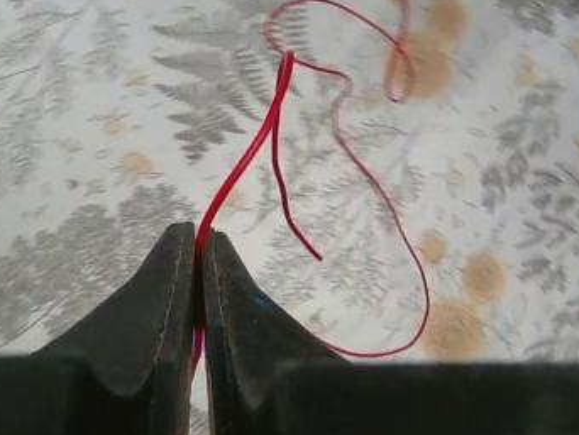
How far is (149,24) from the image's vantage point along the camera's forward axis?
1.294ft

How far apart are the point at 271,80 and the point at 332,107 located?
0.04 metres

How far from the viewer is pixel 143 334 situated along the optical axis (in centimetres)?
8.6

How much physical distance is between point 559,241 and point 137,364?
1.407 ft

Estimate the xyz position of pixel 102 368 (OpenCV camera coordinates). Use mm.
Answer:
(-21, 17, 73)

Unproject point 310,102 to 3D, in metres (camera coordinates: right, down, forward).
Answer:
(0.013, -0.072, 0.419)

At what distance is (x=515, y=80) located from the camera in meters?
0.46

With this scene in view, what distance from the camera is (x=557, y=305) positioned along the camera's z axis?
0.45 metres

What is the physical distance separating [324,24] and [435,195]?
5.14 inches

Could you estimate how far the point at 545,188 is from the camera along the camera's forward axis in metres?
0.46

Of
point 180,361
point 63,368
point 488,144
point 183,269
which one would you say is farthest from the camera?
point 488,144

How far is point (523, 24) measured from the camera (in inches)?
18.37

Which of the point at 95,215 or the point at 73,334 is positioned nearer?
the point at 73,334

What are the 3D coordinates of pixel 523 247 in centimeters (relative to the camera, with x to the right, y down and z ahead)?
(14.9, 1.9, 45.1)

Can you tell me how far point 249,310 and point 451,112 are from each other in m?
0.38

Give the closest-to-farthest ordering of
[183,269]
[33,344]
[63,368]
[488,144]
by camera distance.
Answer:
[63,368] < [183,269] < [33,344] < [488,144]

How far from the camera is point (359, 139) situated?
1.397 feet

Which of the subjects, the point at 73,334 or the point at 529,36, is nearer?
the point at 73,334

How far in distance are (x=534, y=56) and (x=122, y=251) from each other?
30.5 cm

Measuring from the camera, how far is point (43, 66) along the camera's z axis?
0.37 m

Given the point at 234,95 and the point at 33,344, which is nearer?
the point at 33,344

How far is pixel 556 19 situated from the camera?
474 millimetres
